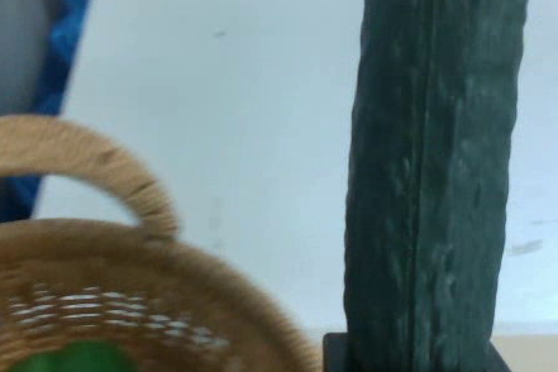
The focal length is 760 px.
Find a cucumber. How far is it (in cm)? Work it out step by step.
Location: (438, 200)
Edge pixels: (346, 195), (505, 212)
Size in the image = sqrt((505 - 346)^2 + (212 - 195)^2) = 160 px
Physical size ≈ 2.9 cm
Depth = focal length * physical size / size in the image = 760 * 2.9 / 160 = 13.8 cm
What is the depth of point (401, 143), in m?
0.136
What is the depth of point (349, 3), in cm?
53.1
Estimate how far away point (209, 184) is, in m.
0.473
